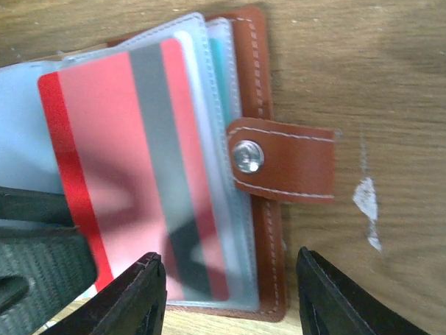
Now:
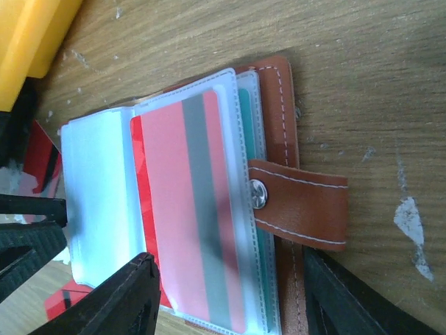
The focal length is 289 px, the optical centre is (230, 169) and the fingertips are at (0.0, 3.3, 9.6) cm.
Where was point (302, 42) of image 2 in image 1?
[278, 15]
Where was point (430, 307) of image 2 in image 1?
[376, 273]
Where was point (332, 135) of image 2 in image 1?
[302, 115]
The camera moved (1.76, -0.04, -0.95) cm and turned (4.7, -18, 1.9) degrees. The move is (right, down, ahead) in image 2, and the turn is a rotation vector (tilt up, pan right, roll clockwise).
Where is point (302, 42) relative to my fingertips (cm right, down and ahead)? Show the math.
In image 1: (278, 15)
Lens distortion: small
With the camera's turn undone = (278, 15) rotated by (-4.7, 18, -1.9) degrees = (370, 27)
Shift in x = 370 - 302 = 68 px
Pixels from centre = 370 - 230 = 140 px
Depth = (focal length · move right - pixels from centre · move ahead) / shift = (289 · 1.76 - 140 · (-0.95)) / 68 = (508.64 - (-133)) / 68 = 641.64 / 68 = 9.4 cm
Right of the camera = (x - centre x) · depth / focal length = (302 - 230) · 9.4 / 289 = 2.3 cm
Down from the camera = (y - centre y) · depth / focal length = (42 - 169) · 9.4 / 289 = -4.1 cm
From the fingertips = (right, down, depth) - fingertips = (2.3, -4.1, 9.4) - (0.0, 3.3, 9.6) = (2.3, -7.4, -0.2) cm
Is that point where the fingertips would close? no
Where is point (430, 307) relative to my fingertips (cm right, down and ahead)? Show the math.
In image 1: (376, 273)
Lens distortion: small
With the camera's turn undone = (376, 273) rotated by (-4.7, 18, -1.9) degrees = (533, 325)
Shift in x = 533 - 430 = 103 px
Pixels from centre = 533 - 230 = 303 px
Depth = (focal length · move right - pixels from centre · move ahead) / shift = (289 · 1.76 - 303 · (-0.95)) / 103 = (508.64 - (-287.85)) / 103 = 796.49 / 103 = 7.7 cm
Right of the camera ≈ 5.5 cm
Down from the camera ≈ 3.8 cm
From the fingertips = (right, down, depth) - fingertips = (5.5, 3.8, 7.7) - (0.0, 3.3, 9.6) = (5.5, 0.5, -1.9) cm
Is that point where the fingertips would close? no
